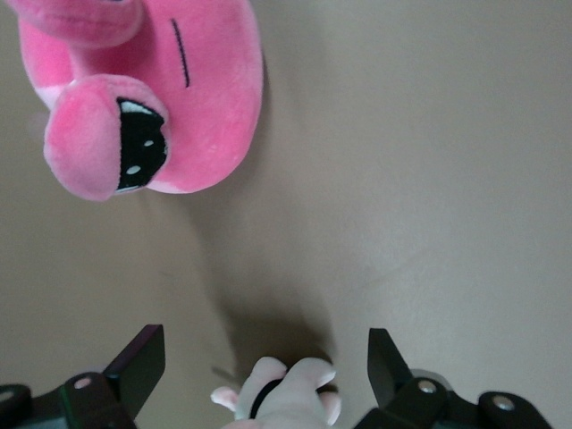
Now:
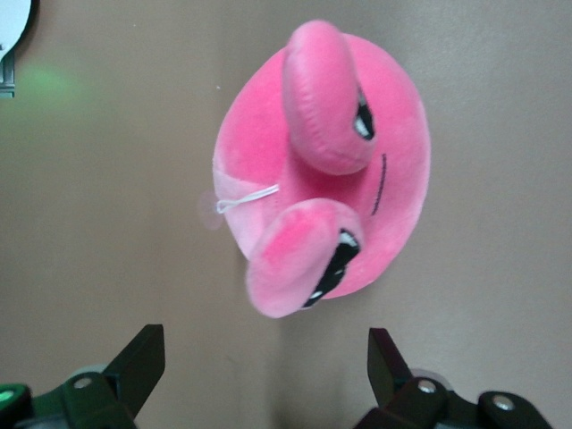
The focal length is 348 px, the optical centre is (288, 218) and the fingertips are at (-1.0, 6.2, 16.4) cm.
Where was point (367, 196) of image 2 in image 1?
[170, 67]
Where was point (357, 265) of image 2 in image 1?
[206, 142]
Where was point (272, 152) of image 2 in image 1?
[55, 47]
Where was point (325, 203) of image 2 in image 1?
[97, 77]
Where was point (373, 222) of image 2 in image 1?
[192, 94]
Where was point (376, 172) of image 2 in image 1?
[169, 40]
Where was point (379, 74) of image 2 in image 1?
out of view
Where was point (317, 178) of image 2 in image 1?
[104, 60]
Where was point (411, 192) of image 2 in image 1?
[229, 55]
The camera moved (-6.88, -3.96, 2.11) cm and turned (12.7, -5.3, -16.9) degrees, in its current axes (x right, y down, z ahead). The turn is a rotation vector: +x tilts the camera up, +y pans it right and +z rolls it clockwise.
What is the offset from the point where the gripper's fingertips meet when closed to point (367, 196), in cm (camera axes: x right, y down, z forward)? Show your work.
In image 1: (170, 67)
Lens distortion: small
With the camera's turn undone = (170, 67) rotated by (-12.7, 5.3, 16.9) degrees = (245, 133)
Shift in x = 245 − 367 = -122 px
Pixels from centre = 245 − 288 = -43 px
Depth = (focal length × move right − pixels from centre × move ahead) ÷ shift = (348 × (-6.88) − (-43) × 2.11) ÷ (-122) = (-2394.24 − (-90.73)) ÷ (-122) = -2303.51 ÷ (-122) = 18.9 cm
Right of the camera = (x − centre x) × depth ÷ focal length = (367 − 288) × 18.9 ÷ 348 = 4.3 cm
Down from the camera = (y − centre y) × depth ÷ focal length = (196 − 218) × 18.9 ÷ 348 = -1.2 cm
Offset = (right, down, depth) − fingertips = (4.3, -1.2, 18.9) − (-1.0, 6.2, 16.4) = (5.3, -7.4, 2.5) cm
If I closed now, would that point be between the fingertips? no
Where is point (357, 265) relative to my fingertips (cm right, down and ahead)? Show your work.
In image 1: (206, 142)
Lens distortion: small
With the camera's turn undone = (206, 142) rotated by (-12.7, 5.3, 16.9) degrees = (254, 205)
Shift in x = 254 − 357 = -103 px
Pixels from centre = 254 − 288 = -34 px
Depth = (focal length × move right − pixels from centre × move ahead) ÷ shift = (348 × (-6.88) − (-34) × 2.11) ÷ (-103) = (-2394.24 − (-71.74)) ÷ (-103) = -2322.5 ÷ (-103) = 22.5 cm
Right of the camera = (x − centre x) × depth ÷ focal length = (357 − 288) × 22.5 ÷ 348 = 4.5 cm
Down from the camera = (y − centre y) × depth ÷ focal length = (265 − 218) × 22.5 ÷ 348 = 3.0 cm
Offset = (right, down, depth) − fingertips = (4.5, 3.0, 22.5) − (-1.0, 6.2, 16.4) = (5.5, -3.2, 6.1) cm
If I closed now, would that point be between the fingertips? no
